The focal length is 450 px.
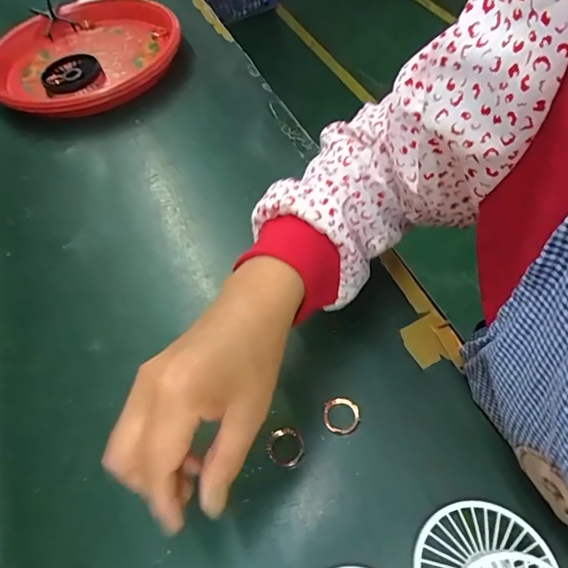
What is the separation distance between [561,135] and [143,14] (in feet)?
2.14

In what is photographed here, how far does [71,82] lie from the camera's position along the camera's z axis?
23.28 inches

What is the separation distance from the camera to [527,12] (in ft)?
0.64

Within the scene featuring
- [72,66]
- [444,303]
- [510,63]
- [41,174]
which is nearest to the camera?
[510,63]

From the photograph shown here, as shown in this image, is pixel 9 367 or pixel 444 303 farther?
pixel 444 303

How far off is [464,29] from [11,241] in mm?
469

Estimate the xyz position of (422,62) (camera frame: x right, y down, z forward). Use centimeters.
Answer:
(8.9, -14.3, 28.7)

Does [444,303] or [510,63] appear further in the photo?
[444,303]

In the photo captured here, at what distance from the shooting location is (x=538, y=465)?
25.9 cm

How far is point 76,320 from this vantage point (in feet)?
1.41

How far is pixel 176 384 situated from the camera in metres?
0.22

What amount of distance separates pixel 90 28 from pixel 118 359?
0.55 metres

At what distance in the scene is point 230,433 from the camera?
0.791ft

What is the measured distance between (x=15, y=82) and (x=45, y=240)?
286mm

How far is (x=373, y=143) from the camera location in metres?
0.33

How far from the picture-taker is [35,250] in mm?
476

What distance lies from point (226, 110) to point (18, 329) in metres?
0.37

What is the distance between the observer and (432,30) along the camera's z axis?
222.0 cm

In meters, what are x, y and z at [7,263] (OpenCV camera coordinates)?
(-0.292, -0.022, 0.471)

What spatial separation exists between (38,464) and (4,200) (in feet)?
1.01

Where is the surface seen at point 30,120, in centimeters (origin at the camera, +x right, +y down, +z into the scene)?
(-33.6, -21.7, 59.1)

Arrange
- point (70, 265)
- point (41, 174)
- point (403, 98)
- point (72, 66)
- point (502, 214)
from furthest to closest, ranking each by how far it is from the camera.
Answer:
point (72, 66) > point (41, 174) > point (70, 265) > point (403, 98) > point (502, 214)
